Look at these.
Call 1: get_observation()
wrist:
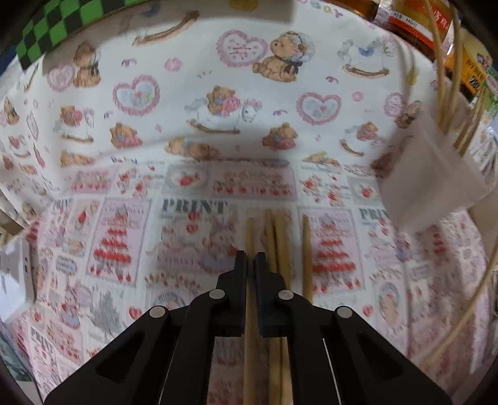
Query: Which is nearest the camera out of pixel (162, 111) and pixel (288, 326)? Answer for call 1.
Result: pixel (288, 326)
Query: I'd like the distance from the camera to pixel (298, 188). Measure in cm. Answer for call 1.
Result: 16.6
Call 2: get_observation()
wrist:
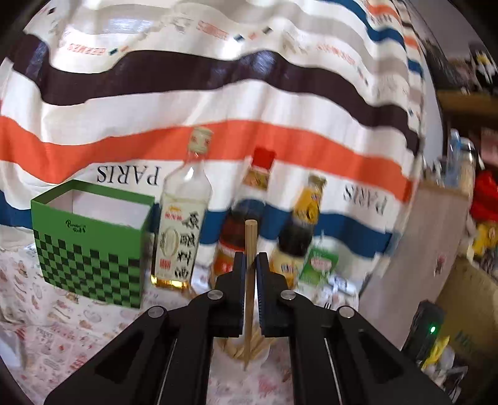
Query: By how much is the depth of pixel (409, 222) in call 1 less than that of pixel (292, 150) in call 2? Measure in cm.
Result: 16.7
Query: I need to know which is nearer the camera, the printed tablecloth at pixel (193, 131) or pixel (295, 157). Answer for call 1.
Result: printed tablecloth at pixel (193, 131)
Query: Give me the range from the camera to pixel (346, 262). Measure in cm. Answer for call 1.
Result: 13.5
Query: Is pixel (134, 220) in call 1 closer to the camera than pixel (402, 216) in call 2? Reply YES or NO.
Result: YES
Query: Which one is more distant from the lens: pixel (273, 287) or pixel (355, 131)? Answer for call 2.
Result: pixel (355, 131)
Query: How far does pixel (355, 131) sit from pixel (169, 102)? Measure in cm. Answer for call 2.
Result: 35.8
